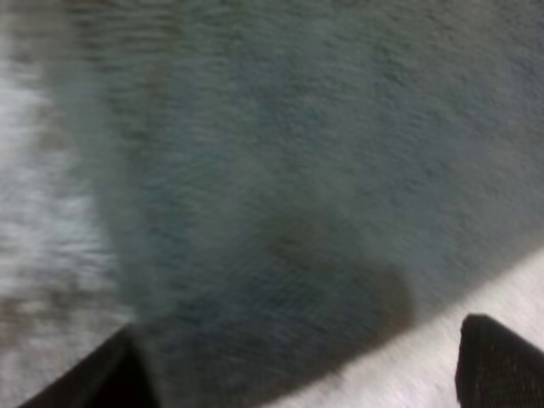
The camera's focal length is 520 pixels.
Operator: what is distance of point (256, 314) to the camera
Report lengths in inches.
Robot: Approx. 4.5 in
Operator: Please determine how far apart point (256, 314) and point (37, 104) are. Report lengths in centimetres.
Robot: Approx. 6.0 cm
